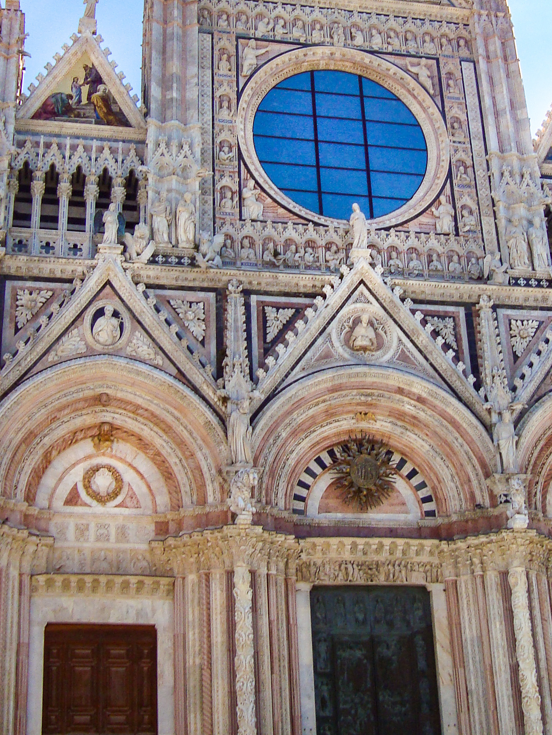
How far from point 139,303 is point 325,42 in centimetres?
745

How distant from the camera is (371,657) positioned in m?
20.3

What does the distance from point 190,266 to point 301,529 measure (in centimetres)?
481

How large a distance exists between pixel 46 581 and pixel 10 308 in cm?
443

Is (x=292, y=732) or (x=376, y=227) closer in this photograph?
(x=292, y=732)

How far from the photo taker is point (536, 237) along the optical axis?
23271 mm

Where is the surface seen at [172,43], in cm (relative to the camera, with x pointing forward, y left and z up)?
(2355, 195, 610)

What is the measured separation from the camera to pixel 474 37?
83.8 ft

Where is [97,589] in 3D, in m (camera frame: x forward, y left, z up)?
(19.53, 2.73, -3.40)

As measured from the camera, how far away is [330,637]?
20.3m

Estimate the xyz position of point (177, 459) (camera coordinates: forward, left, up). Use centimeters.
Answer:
(2041, 157, -148)

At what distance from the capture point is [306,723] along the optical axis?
19.5 meters

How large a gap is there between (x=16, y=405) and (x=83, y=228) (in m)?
3.94

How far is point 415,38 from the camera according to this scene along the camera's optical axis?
2541 centimetres

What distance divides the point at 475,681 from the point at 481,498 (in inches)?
117

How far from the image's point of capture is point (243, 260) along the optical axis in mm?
22192

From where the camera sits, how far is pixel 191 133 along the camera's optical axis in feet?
74.5

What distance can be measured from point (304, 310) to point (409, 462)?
126 inches

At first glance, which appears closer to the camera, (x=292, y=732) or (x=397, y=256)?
(x=292, y=732)

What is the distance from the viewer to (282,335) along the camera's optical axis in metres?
21.3

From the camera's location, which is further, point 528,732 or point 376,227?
point 376,227
